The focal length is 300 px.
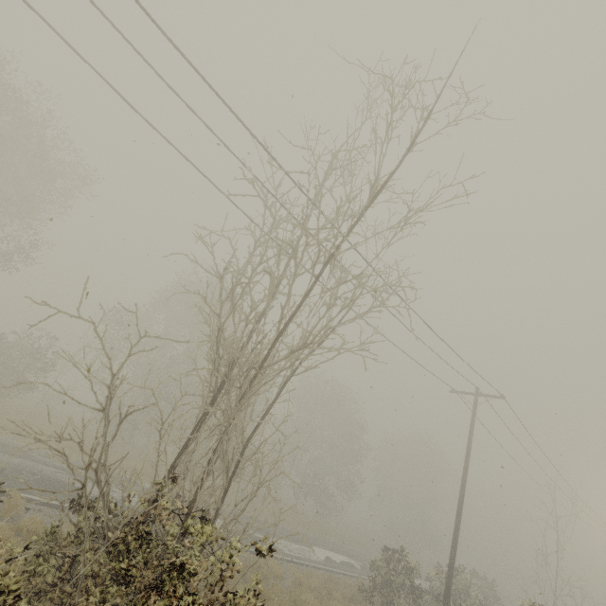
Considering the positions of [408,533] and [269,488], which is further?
[408,533]

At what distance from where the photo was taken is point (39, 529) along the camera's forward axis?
342 inches

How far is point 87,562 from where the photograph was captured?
5.37m

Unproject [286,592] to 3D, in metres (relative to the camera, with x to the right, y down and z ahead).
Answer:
(-0.72, 12.52, 13.12)

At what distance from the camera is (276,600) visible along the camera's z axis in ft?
37.9

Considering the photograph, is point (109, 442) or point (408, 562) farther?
point (408, 562)

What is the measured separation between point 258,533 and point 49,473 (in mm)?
12226

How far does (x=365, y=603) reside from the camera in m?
15.5

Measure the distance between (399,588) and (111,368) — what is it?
19.2 m

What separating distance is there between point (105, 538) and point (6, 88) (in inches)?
964

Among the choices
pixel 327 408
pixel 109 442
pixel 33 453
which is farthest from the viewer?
pixel 327 408

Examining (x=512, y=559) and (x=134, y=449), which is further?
(x=512, y=559)

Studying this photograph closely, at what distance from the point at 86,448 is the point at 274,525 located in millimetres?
17651

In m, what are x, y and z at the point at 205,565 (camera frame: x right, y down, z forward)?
(-1.10, 2.97, 3.43)

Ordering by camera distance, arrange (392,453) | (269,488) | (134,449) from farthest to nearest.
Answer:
1. (392,453)
2. (134,449)
3. (269,488)

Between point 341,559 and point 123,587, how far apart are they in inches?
961

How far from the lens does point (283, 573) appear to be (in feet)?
46.6

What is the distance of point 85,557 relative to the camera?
5285 millimetres
